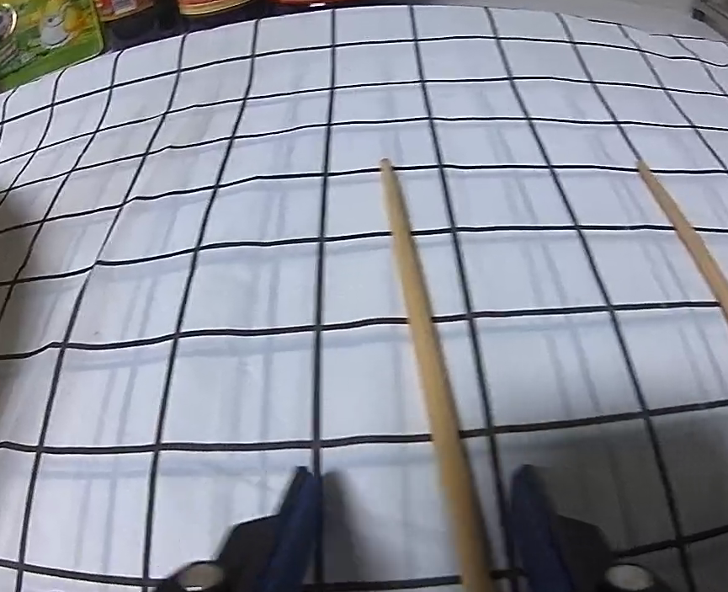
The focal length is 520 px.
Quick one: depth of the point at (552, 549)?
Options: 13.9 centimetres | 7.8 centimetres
7.8 centimetres
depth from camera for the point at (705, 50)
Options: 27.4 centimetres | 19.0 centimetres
27.4 centimetres
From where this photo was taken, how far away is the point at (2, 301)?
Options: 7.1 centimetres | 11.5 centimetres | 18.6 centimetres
18.6 centimetres
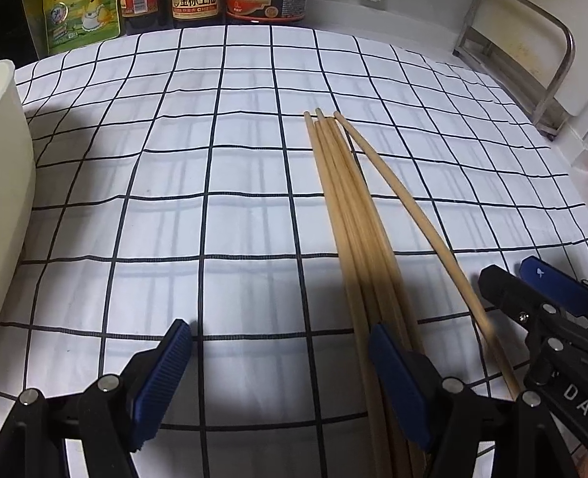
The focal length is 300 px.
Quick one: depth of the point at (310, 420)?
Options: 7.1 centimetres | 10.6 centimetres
10.6 centimetres
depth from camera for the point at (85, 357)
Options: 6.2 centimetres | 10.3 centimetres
10.3 centimetres
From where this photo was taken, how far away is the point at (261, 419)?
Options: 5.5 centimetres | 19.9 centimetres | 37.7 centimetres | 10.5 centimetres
10.5 centimetres
